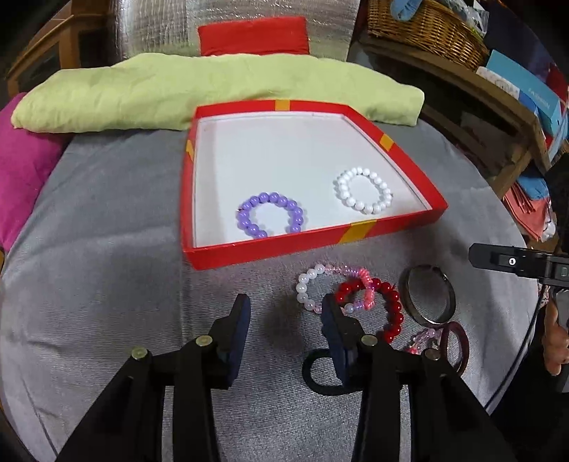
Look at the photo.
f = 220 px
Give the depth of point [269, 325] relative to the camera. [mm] about 140 millimetres
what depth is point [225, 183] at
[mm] about 210 millimetres
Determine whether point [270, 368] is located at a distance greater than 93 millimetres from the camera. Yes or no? yes
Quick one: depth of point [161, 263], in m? about 0.158 metres
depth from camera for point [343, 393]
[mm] about 113 millimetres
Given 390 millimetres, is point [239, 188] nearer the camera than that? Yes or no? yes
